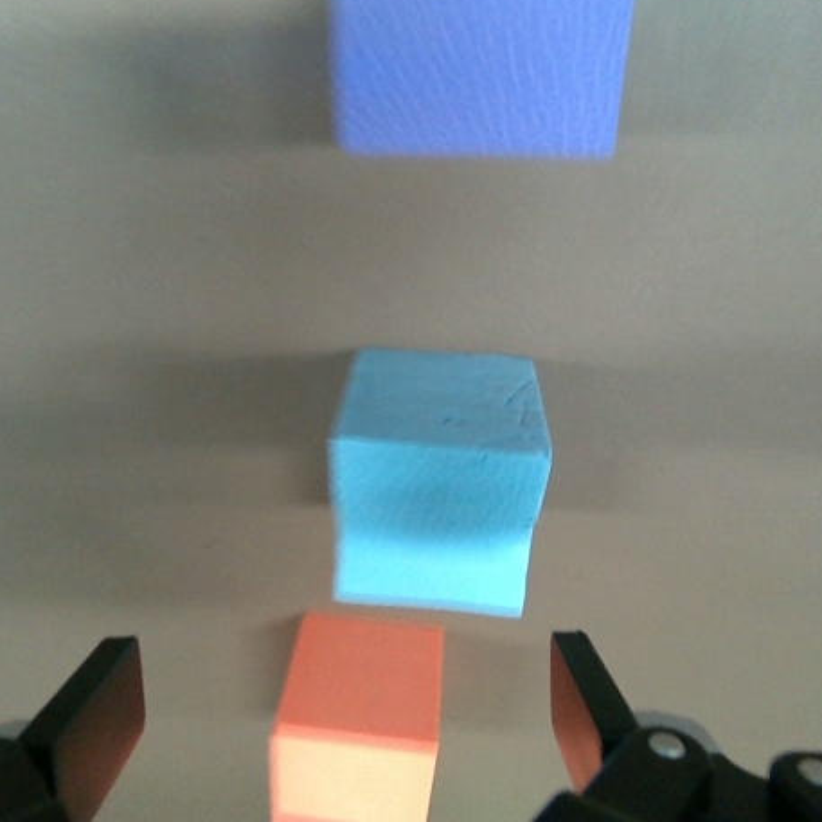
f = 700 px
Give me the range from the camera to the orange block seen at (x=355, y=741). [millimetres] The z-distance from the camera to the orange block seen at (x=355, y=741) is 262 millimetres.
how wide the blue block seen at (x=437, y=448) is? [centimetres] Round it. The true width of the blue block seen at (x=437, y=448) is 6 centimetres.
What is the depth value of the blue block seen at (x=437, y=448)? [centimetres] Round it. The blue block seen at (x=437, y=448) appears at a camera distance of 19 centimetres.
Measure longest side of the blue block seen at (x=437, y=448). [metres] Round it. Along its longest axis, the blue block seen at (x=437, y=448) measures 0.09 metres.
